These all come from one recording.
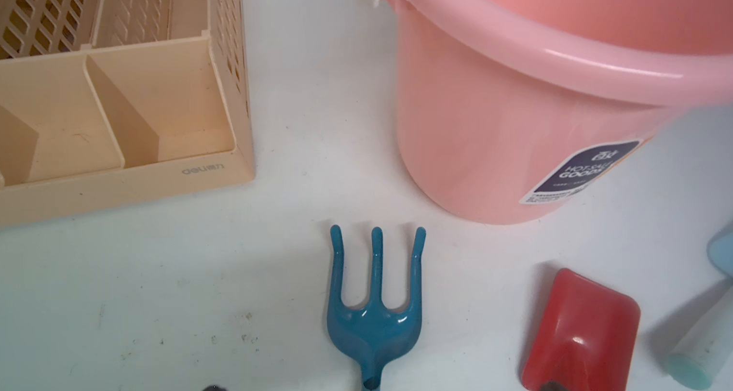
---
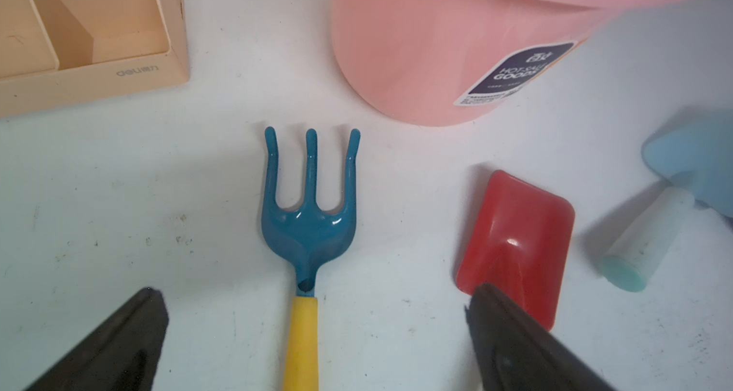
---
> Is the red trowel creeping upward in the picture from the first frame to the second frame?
yes
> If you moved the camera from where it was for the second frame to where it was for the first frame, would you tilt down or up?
up
